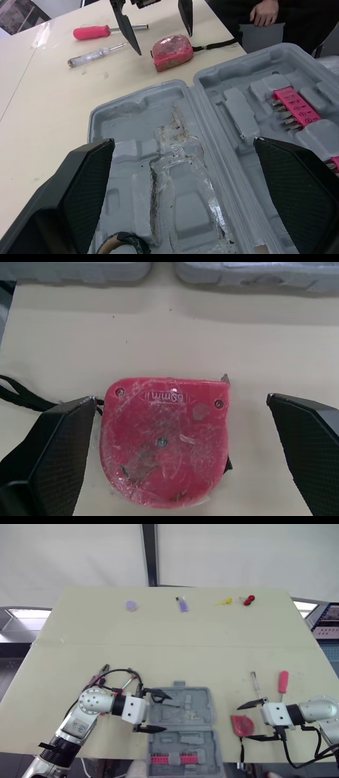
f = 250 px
How much distance separates the camera from the red tape measure located at <164, 444>?
(A) 10.7 centimetres
(B) 22.7 centimetres
(C) 48.2 centimetres
-> A
what is the distance from camera to the point at <60, 334> minus the distance to the point at <19, 455>
(A) 7.2 centimetres
(B) 12.8 centimetres
(C) 22.7 centimetres
(D) 4.1 centimetres
-> A
Estimate how far from the lens the point at <113, 290> is.
(A) 13.7 centimetres
(B) 21.2 centimetres
(C) 32.7 centimetres
(D) 50.5 centimetres
-> A
How far away from the viewer does the point at <279, 276> sit?
(A) 7.1 centimetres
(B) 12.7 centimetres
-> B
Would the point at <13, 393> be more than 7 centimetres from the camera in this shot?
(A) No
(B) Yes
-> B
